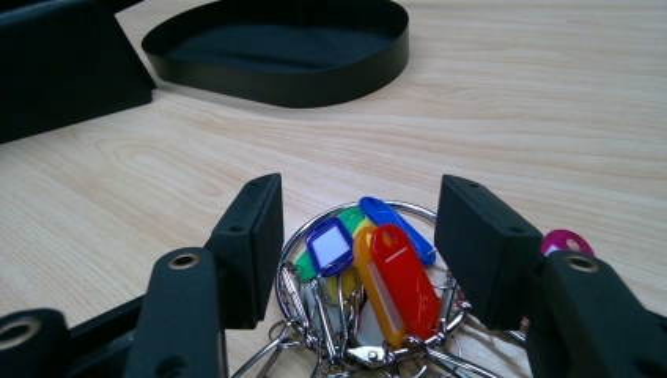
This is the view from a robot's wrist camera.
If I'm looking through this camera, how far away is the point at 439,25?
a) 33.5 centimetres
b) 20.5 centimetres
a) 33.5 centimetres
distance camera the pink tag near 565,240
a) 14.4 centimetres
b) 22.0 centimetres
a) 14.4 centimetres
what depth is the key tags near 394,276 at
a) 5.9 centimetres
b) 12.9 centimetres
b) 12.9 centimetres
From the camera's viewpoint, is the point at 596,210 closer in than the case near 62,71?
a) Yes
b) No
a) Yes
